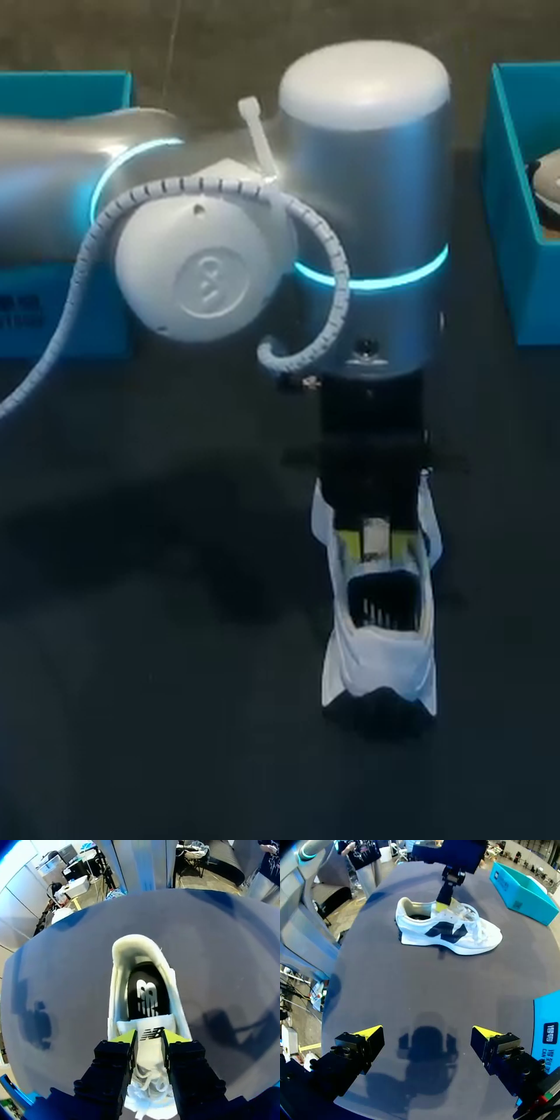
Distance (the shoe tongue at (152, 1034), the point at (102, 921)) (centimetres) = 28.0
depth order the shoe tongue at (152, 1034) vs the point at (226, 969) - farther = point at (226, 969)
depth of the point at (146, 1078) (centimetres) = 10.6
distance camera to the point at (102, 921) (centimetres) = 27.5
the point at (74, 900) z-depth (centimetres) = 156.3
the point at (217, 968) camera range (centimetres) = 20.1
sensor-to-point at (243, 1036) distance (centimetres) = 15.8
